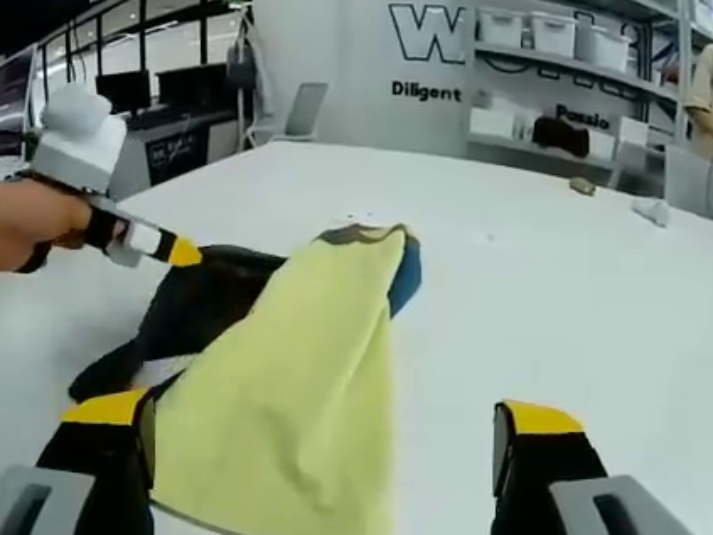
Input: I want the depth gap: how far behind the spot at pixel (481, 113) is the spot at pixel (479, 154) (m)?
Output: about 0.49 m
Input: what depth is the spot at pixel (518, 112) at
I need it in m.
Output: about 1.86 m
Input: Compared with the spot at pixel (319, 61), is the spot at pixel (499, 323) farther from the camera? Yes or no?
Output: no
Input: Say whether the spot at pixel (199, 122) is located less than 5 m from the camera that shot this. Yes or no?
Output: yes
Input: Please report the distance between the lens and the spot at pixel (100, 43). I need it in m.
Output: about 3.17 m
